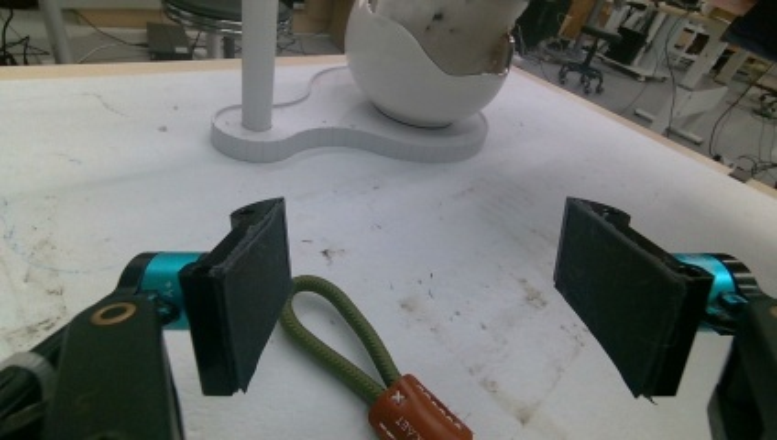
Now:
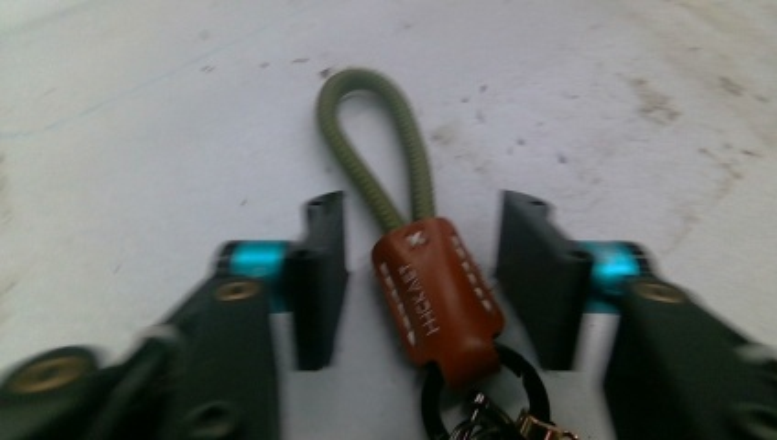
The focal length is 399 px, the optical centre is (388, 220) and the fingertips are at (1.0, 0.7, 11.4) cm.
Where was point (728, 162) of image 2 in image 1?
[576, 335]
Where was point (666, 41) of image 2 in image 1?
[534, 256]
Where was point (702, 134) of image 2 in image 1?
[561, 316]
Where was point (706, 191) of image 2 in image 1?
[567, 353]
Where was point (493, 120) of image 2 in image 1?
[439, 297]
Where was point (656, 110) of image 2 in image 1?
[534, 299]
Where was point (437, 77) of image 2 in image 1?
[401, 264]
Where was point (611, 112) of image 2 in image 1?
[509, 298]
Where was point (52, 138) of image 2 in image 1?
[106, 278]
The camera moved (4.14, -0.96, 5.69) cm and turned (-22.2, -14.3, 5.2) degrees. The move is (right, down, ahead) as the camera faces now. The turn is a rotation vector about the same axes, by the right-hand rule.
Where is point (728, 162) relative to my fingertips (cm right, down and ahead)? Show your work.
Same point in image 1: (576, 335)
Lens distortion: small, but the shift is too small to rely on once the turn is undone
Estimated depth: about 12.7 cm
Right of the camera = (x - centre x) * depth / focal length = (728 - 388) * 12.7 / 399 = 10.8 cm
Down from the camera = (y - centre y) * depth / focal length = (162 - 220) * 12.7 / 399 = -1.8 cm
Offset = (right, down, depth) - fingertips = (10.8, -1.8, 12.7) - (1.0, 0.7, 11.4) = (9.8, -2.5, 1.3) cm
Is that point where the fingertips would close? no
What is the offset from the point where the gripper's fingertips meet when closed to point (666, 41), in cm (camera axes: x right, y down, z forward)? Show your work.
Same point in image 1: (534, 256)
Lens distortion: small, but the shift is too small to rely on once the turn is undone
Estimated depth: about 15.5 cm
Right of the camera = (x - centre x) * depth / focal length = (666 - 388) * 15.5 / 399 = 10.8 cm
Down from the camera = (y - centre y) * depth / focal length = (41 - 220) * 15.5 / 399 = -7.0 cm
Offset = (right, down, depth) - fingertips = (10.8, -7.0, 15.5) - (1.0, 0.7, 11.4) = (9.8, -7.7, 4.1) cm
Is that point where the fingertips would close? no
